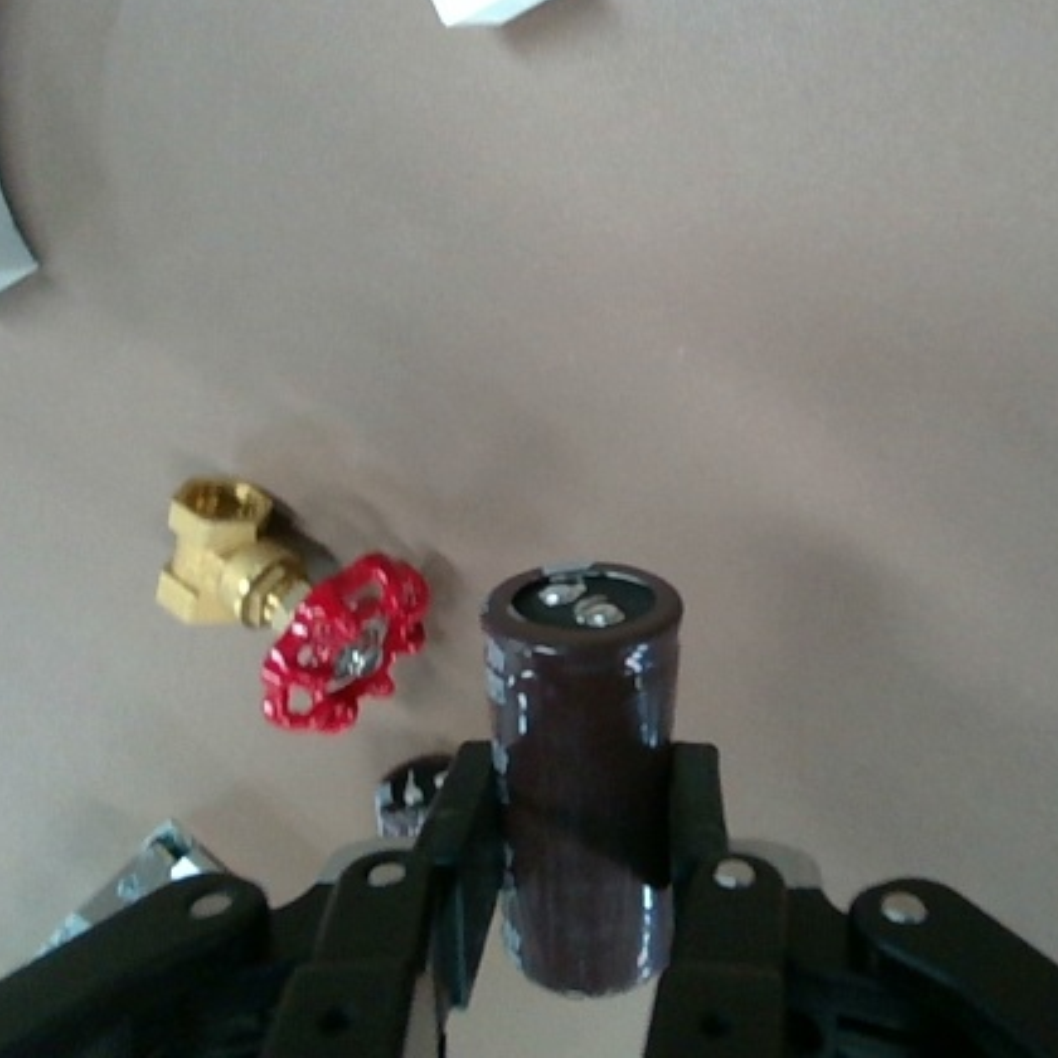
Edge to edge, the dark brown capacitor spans 2.7 centimetres.
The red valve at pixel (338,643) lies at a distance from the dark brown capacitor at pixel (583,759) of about 11.2 centimetres.
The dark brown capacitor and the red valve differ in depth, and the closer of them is the dark brown capacitor.
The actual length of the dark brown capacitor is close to 6.8 centimetres.
